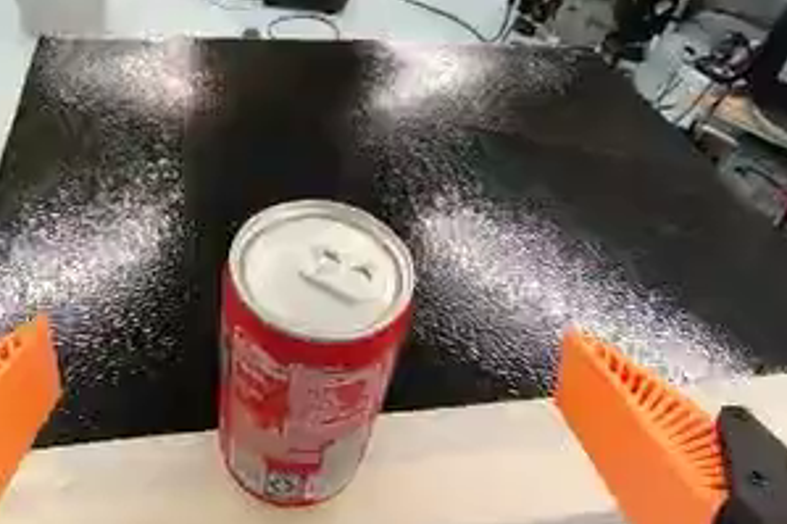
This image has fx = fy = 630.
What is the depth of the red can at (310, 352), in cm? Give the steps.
True size ≈ 5.1 cm
Endpoints: (223, 350), (397, 355)
Size in pixels = √((397 − 223)² + (355 − 350)²) = 174 px
Distance from the camera = focal length × true size ÷ size in pixels = 630 × 5.1 ÷ 174 = 18.5 cm
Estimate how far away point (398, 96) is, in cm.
47.5
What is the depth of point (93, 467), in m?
0.25
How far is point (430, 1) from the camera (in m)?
2.63
